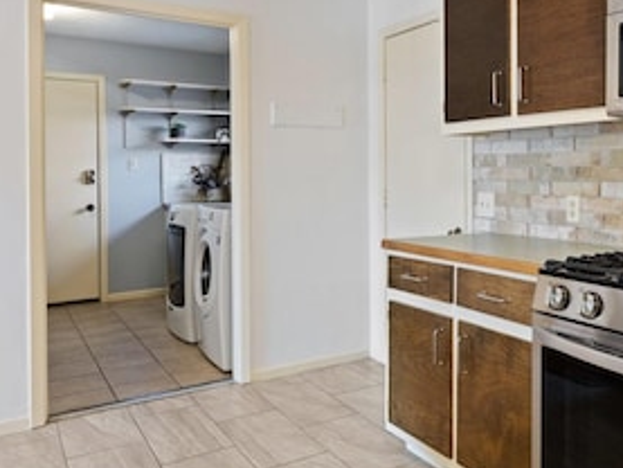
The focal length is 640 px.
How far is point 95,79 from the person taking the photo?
6132 millimetres

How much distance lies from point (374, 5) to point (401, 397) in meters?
2.42

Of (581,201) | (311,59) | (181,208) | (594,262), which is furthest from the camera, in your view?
(181,208)

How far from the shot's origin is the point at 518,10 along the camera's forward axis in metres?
2.20

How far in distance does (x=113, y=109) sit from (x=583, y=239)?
194 inches

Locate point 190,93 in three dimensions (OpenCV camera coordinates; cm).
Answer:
(-111, -138, 650)

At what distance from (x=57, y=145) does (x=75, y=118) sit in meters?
0.28

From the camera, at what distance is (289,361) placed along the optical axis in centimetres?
394

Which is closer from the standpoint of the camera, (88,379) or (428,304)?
(428,304)

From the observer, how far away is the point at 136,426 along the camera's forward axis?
3.34 m

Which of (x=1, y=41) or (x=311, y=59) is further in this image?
(x=311, y=59)

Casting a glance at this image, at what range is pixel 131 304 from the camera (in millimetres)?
6212

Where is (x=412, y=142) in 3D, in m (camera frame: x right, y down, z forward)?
(0.59, -0.52, 3.60)

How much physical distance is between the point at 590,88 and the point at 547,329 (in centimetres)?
81

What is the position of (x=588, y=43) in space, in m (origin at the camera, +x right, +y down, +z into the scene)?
(0.90, -0.62, 1.92)

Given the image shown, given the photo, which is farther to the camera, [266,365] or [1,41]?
[266,365]

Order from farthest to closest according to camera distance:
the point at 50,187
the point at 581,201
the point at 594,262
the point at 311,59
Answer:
the point at 50,187 → the point at 311,59 → the point at 581,201 → the point at 594,262

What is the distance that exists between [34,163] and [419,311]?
1966 mm

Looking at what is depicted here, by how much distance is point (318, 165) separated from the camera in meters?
3.93

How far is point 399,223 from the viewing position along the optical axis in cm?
377

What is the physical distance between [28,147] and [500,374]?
2.42 meters

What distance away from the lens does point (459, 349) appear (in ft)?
7.40

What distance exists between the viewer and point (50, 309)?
20.2ft
